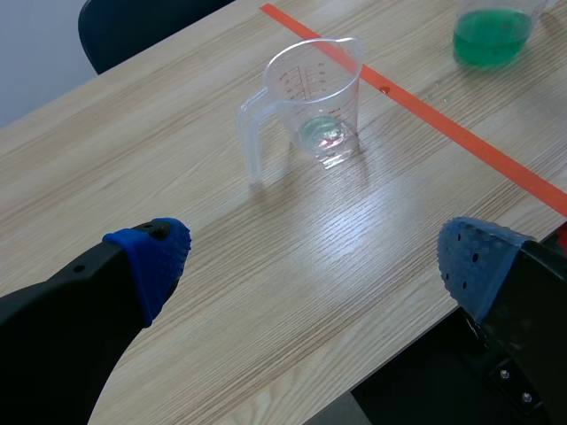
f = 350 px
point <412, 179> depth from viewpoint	335 millimetres.
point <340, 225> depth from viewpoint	326 millimetres.
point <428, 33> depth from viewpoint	444 millimetres.
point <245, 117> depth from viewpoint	323 millimetres.
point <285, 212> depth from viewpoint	347 millimetres.
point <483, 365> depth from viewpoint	429 millimetres.
